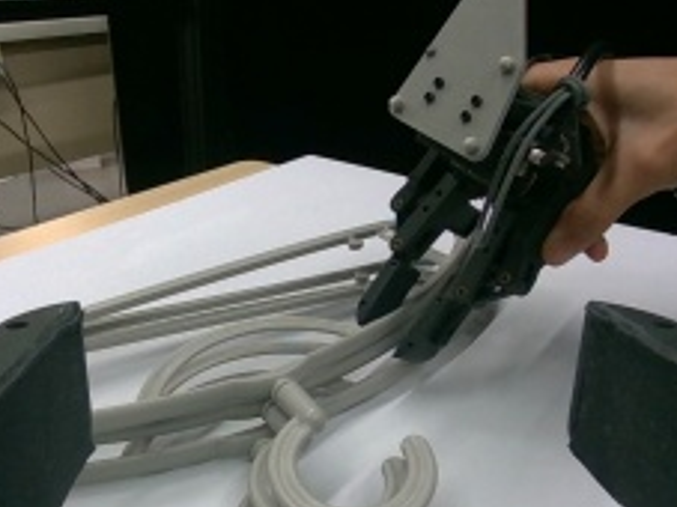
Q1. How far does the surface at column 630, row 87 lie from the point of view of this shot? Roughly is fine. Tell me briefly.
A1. Its depth is about 12 inches.

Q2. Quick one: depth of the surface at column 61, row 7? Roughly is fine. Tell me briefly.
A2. Around 48 inches.

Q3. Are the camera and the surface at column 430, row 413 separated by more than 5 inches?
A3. yep

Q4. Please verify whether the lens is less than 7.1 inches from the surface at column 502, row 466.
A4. nope

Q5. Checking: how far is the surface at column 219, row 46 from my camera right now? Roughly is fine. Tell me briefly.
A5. The depth is 58 inches.

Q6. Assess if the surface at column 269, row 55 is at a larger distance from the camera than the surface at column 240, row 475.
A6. yep

